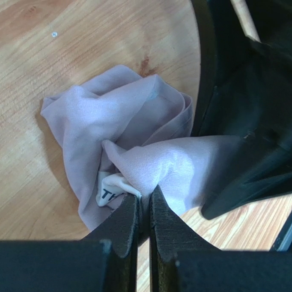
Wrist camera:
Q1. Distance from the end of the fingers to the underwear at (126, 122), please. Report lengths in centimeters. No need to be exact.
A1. About 5 centimeters

